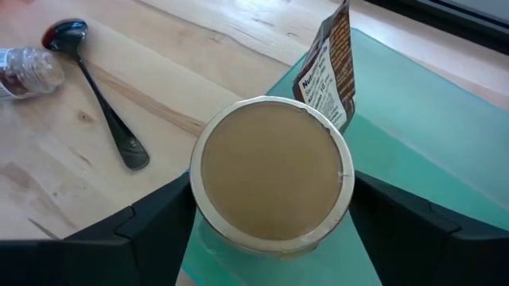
The distance from the fingertips to the jar @ (30, 70) is 232 mm.
Getting the TCP in line with the tan-lidded cup @ (271, 170) takes 4 mm left and 14 mm up.
Ignoring sideways offset, the brown snack packet @ (324, 86) is ahead of the fingertips along the approach axis by 44 mm.
In the wrist camera frame, the gripper points at the brown snack packet @ (324, 86) by going up.
The brown snack packet @ (324, 86) lies to the gripper's right.
